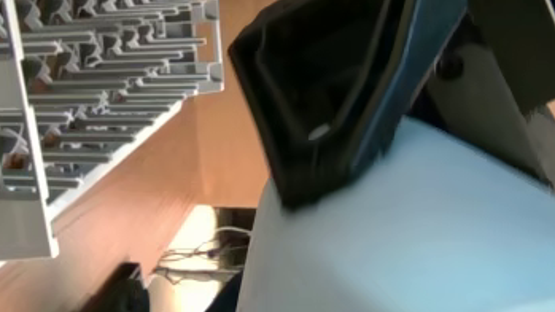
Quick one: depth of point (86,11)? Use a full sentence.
Point (86,11) lies at roughly 21.4 in from the camera.
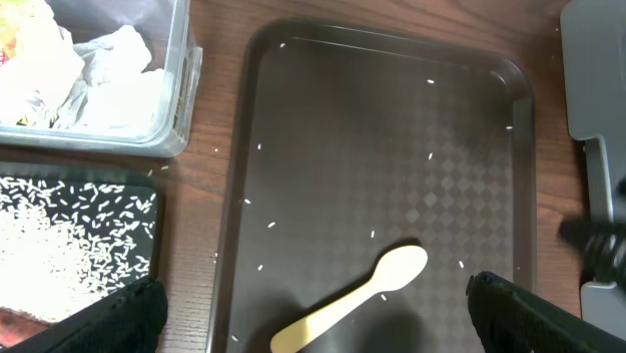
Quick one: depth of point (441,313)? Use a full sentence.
Point (441,313) lies at roughly 12.1 in from the camera.
